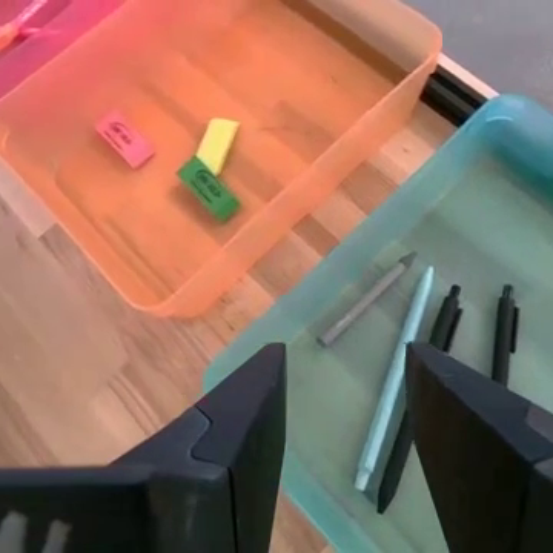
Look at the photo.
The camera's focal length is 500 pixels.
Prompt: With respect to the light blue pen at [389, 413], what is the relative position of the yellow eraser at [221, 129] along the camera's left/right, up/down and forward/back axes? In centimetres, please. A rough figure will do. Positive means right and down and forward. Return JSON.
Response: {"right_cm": -11, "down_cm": -19, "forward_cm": 6}

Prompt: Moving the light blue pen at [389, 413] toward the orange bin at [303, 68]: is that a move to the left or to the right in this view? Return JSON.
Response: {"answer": "left"}

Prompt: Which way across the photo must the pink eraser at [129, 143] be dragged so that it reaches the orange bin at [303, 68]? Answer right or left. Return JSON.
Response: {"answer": "right"}

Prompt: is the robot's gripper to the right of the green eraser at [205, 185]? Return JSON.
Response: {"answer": true}

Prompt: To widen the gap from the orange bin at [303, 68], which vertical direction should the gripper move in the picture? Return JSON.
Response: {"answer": "down"}

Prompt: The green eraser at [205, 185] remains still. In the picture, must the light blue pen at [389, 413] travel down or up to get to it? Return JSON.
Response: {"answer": "up"}

